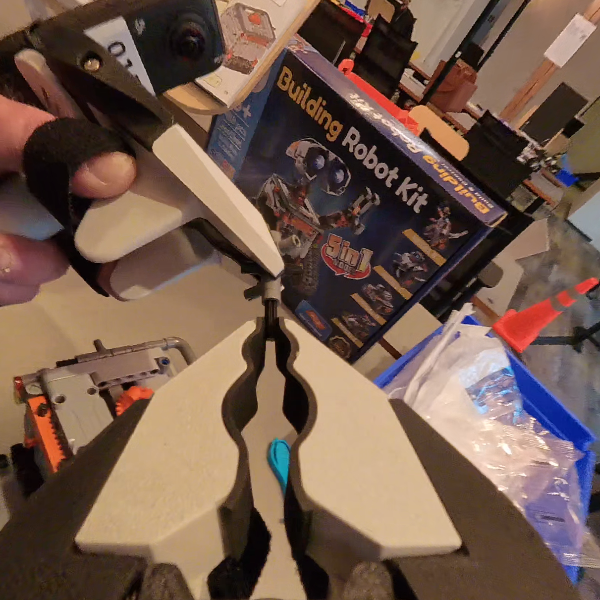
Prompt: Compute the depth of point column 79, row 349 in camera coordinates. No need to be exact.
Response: Its depth is about 34 cm.

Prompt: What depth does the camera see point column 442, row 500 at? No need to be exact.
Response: About 7 cm.

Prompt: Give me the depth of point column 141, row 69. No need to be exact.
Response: Maybe 23 cm.

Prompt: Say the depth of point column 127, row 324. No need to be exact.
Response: Point column 127, row 324 sits about 38 cm away.

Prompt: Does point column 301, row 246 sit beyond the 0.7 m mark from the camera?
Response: No.

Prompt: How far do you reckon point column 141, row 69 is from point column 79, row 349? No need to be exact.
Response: I get 23 cm.

